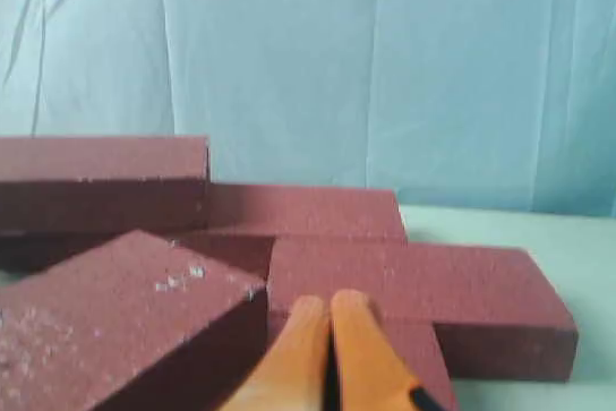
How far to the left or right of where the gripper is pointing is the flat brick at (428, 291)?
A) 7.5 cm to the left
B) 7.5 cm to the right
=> B)
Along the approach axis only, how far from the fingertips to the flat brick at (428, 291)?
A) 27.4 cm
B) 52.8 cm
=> A)
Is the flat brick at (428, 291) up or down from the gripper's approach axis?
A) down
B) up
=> A)
